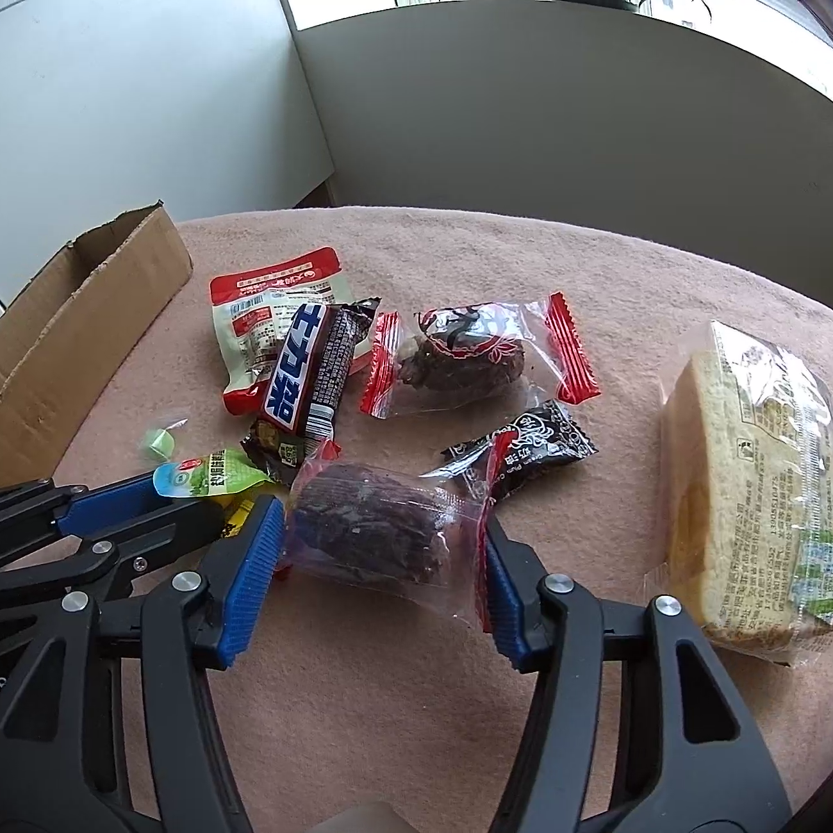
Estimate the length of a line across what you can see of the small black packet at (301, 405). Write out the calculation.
Real size ≈ 7.5 cm
Edges: (272, 478), (343, 304)
Size in the image = √((343 - 272)² + (478 - 304)²) = 188 px
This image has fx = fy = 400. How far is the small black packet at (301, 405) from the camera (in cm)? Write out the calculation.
Distance from the camera = focal length × real size / size in the image = 400 × 7.5 / 188 = 16.0 cm
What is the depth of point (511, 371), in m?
0.13
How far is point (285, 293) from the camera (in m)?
0.20
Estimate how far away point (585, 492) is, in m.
0.12
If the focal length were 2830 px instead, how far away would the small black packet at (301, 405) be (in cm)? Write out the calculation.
Distance from the camera = focal length × real size / size in the image = 2830 × 7.5 / 188 = 112.9 cm
